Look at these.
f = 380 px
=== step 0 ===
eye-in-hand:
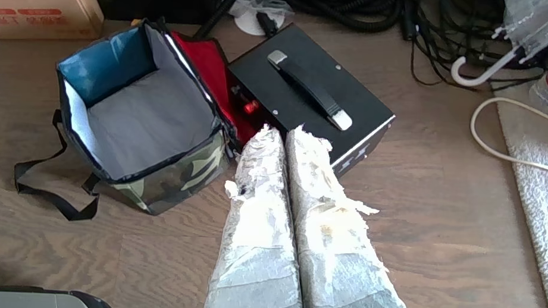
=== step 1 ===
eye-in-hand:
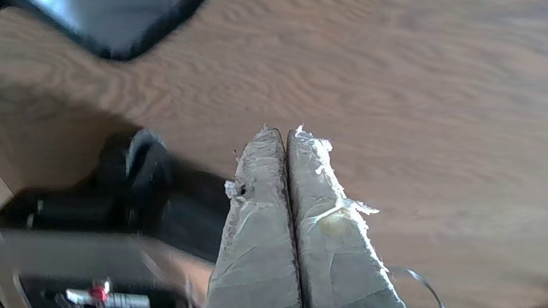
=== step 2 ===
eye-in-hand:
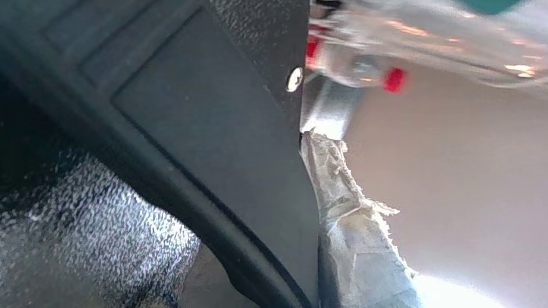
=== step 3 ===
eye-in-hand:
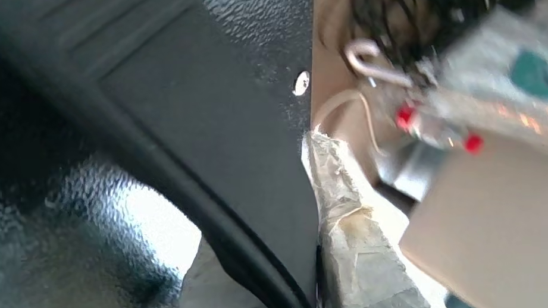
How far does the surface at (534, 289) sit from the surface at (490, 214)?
~0.139 metres

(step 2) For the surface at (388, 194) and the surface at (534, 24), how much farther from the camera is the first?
It's 0.229 metres farther away.

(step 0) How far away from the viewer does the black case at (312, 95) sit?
The depth is 0.660 metres.

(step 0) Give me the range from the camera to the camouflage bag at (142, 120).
About 0.799 metres.

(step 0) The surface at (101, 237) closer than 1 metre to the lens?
Yes

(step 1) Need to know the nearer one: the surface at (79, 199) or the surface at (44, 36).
The surface at (79, 199) is nearer the lens.

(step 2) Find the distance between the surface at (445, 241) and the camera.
About 0.572 metres from the camera.

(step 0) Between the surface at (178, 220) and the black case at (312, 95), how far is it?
My estimate is 0.340 metres.

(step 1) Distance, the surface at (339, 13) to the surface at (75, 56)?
Around 0.396 metres.

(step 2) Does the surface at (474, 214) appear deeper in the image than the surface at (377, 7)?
Yes

